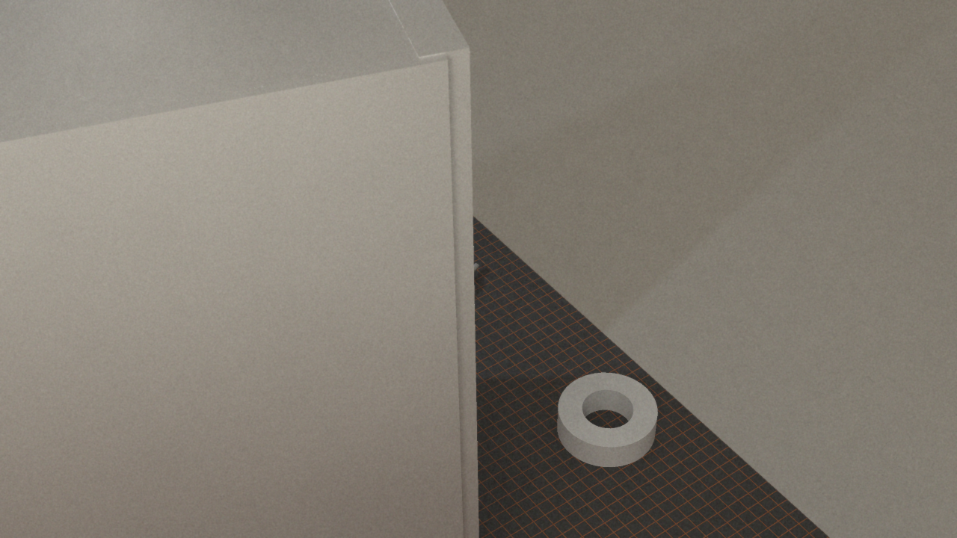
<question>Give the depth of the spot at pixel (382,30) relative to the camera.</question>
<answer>approximately 393 mm</answer>
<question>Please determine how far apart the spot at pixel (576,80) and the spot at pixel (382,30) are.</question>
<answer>approximately 2429 mm</answer>
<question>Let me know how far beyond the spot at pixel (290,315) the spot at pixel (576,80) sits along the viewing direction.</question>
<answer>approximately 2360 mm</answer>
